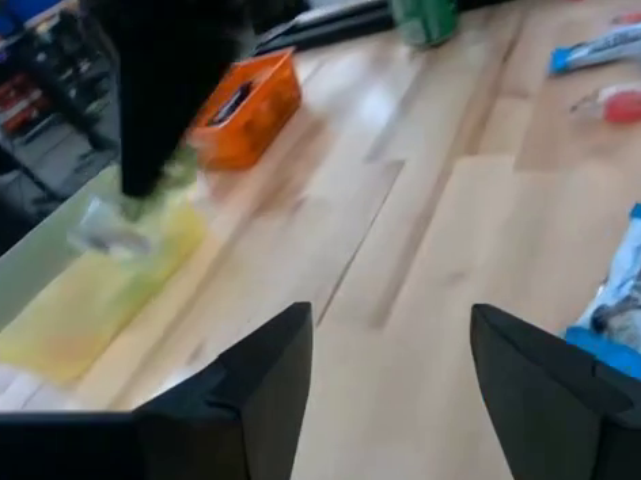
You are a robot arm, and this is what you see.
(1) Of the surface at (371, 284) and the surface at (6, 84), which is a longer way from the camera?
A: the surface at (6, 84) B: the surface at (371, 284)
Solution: A
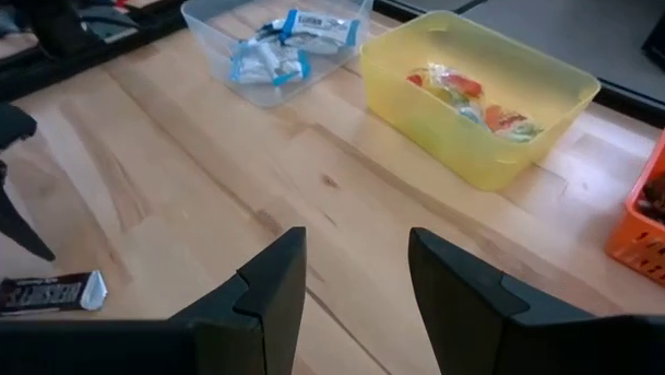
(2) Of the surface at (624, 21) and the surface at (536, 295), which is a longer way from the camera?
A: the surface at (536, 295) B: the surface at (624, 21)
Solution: B
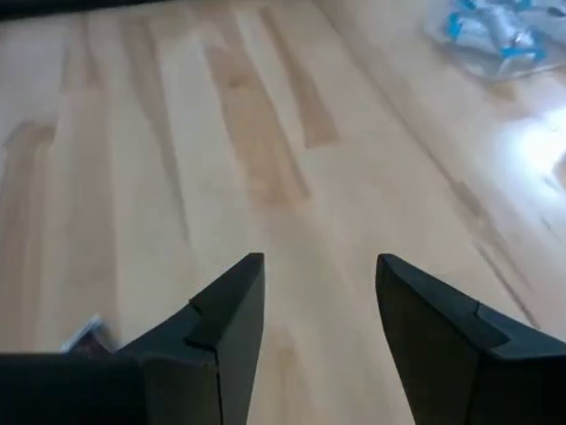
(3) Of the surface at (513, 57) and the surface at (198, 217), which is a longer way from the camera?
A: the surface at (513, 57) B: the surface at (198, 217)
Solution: A
